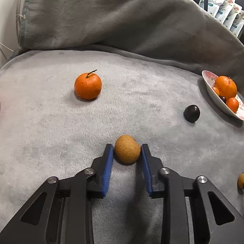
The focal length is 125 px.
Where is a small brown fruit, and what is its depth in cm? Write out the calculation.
Position in the image: (127, 151)
Opposite edges: (116, 139), (137, 160)
Apparent span = sqrt((137 - 116)^2 + (160 - 139)^2) = 30 px
True span: about 2.8 cm
Distance from the camera = focal length * true span / apparent span = 125 * 2.8 / 30 = 11.7 cm
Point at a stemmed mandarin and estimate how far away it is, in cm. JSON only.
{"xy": [87, 85], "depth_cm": 14.3}
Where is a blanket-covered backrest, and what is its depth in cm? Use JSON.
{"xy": [129, 18], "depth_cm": 19.4}
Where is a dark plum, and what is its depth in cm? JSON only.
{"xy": [192, 113], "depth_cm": 17.0}
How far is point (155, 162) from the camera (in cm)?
9.3
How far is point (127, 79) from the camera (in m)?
0.20
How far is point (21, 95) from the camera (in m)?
0.13
